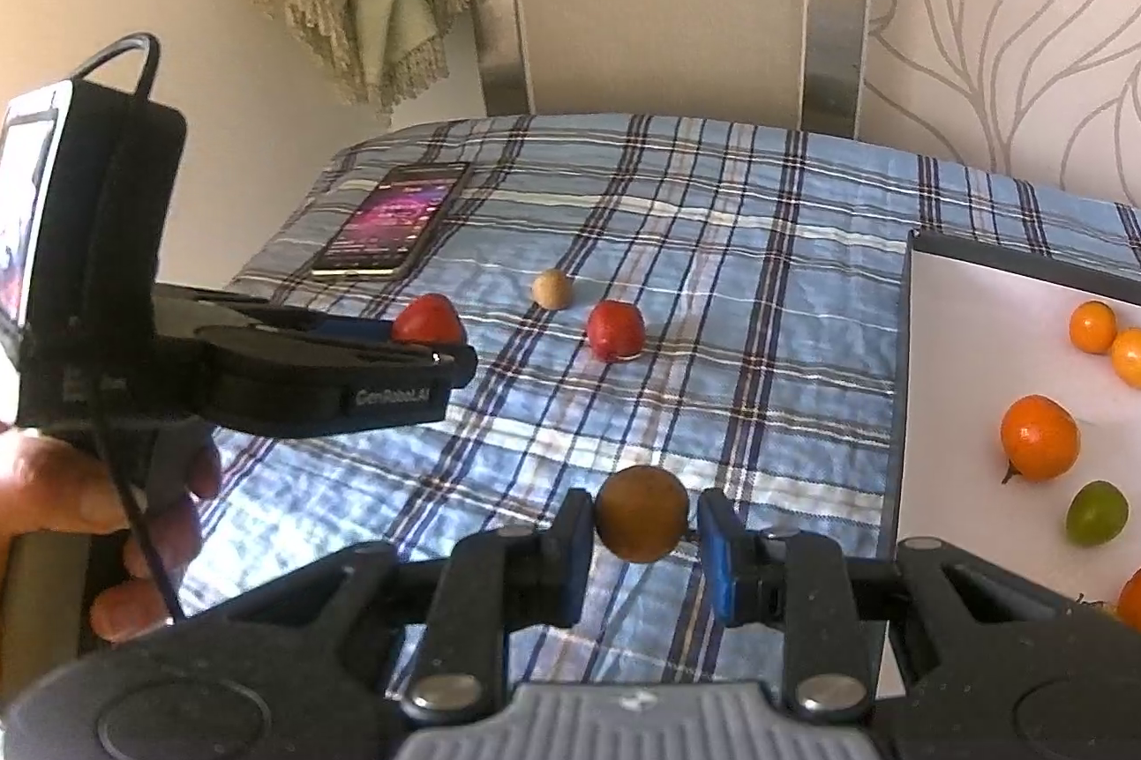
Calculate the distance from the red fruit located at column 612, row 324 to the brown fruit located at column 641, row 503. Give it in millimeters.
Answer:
193
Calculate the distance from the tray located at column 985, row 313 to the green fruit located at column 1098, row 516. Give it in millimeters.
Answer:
160
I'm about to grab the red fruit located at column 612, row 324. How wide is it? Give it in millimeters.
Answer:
29
